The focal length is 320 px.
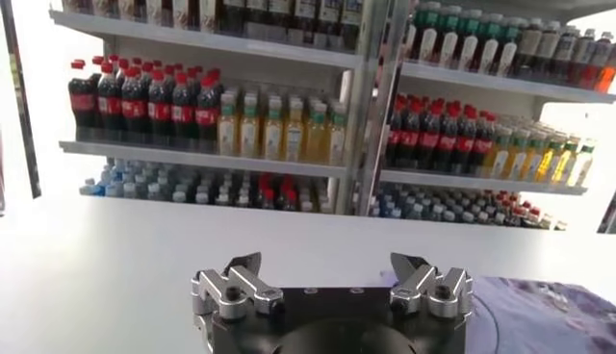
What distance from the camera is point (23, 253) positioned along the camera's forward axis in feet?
1.151

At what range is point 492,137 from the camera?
3.694 feet

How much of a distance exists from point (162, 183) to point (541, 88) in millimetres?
1353

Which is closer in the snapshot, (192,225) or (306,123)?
(192,225)

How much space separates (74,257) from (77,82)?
0.800 m

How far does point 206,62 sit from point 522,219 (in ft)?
4.577

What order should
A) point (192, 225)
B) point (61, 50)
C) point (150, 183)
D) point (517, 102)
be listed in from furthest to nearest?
1. point (517, 102)
2. point (61, 50)
3. point (150, 183)
4. point (192, 225)

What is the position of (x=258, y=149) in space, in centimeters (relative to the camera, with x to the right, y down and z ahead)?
(-16.5, -10.8, 105.7)

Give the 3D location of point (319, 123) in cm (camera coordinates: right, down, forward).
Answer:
(3.6, -19.2, 104.5)

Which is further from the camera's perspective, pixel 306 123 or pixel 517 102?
pixel 517 102

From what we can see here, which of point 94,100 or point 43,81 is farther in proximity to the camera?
point 43,81

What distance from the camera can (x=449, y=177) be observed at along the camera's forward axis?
1126 millimetres

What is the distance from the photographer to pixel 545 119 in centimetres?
146.7

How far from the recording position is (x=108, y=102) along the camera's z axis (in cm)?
93.8

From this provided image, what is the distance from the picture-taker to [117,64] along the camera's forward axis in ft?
3.547

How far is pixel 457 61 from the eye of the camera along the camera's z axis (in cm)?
106.8

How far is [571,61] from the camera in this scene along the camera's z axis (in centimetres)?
110.9

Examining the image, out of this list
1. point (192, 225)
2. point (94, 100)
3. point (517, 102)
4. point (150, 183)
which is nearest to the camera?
point (192, 225)

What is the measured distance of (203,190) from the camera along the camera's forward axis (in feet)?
3.666

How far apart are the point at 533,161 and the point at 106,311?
1370mm

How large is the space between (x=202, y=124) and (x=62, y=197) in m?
0.559

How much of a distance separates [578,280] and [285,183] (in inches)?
35.14

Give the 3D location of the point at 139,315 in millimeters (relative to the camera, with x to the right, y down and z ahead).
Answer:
(-159, 125, 296)
